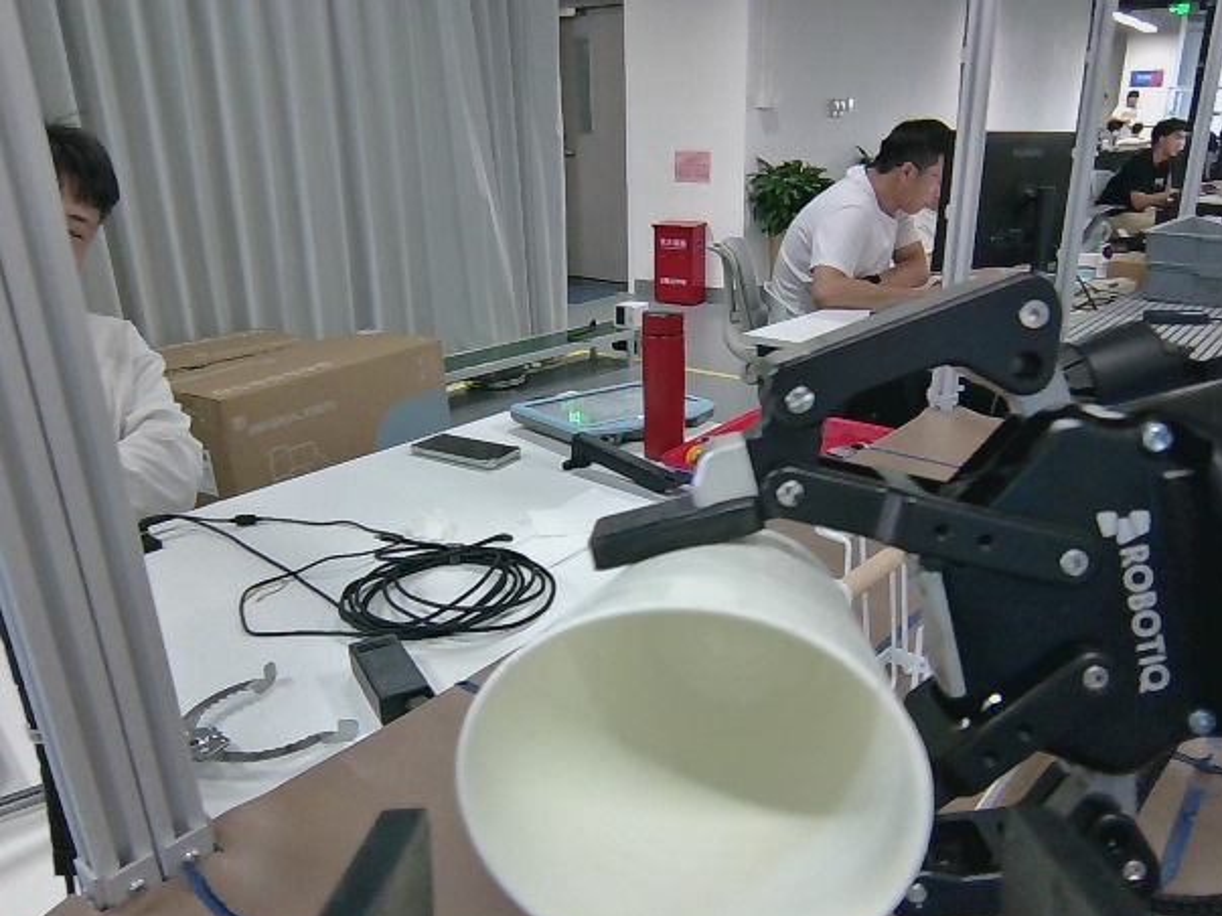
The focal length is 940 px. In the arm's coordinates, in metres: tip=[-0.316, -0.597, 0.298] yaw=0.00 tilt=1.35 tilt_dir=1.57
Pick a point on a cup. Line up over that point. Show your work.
Cup: at (696, 779)
Going straight down, the gripper lands at: (726, 827)
Gap right in the picture ≈ -0.003 m
Gap up in the picture ≈ 0.051 m
Picture right, in the arm's axes = (cos(yaw), sin(yaw)) = (cos(0.00), sin(0.00)) = (1.000, 0.000)
Picture up, in the arm's axes = (-sin(yaw), cos(yaw)) = (0.000, 1.000)
Move = gap right · picture right + gap up · picture up = -0.003 · (1.000, 0.000) + 0.051 · (0.000, 1.000) = (-0.003, 0.051) m
New position = tip + move = (-0.316, -0.597) + (-0.003, 0.051) = (-0.319, -0.546) m
Distance to move = √((-0.003)² + 0.051²) = 0.051 m
Lined up to begin with (within 0.02 m)? 0.051 ≥ 0.02, so no
